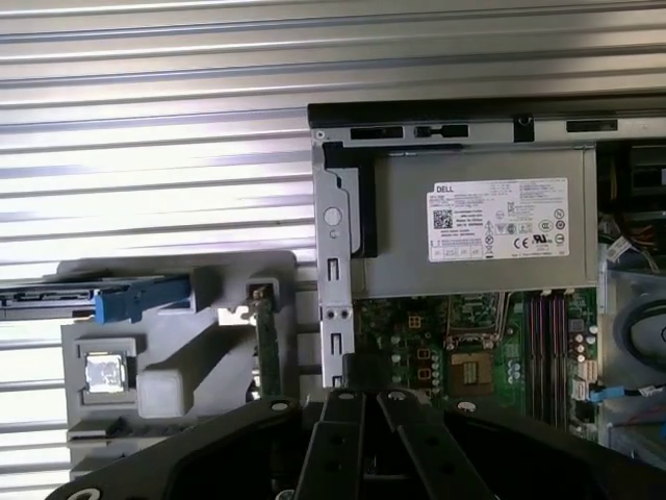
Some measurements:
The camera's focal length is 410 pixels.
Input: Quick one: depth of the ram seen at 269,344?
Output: 12.8 inches
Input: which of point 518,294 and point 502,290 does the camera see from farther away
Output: point 518,294
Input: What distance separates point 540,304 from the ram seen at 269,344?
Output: 9.5 inches
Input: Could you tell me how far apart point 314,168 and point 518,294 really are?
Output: 9.9 inches
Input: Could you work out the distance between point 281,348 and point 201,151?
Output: 7.6 inches
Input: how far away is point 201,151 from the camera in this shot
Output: 14.6 inches
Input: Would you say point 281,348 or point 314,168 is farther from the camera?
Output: point 281,348
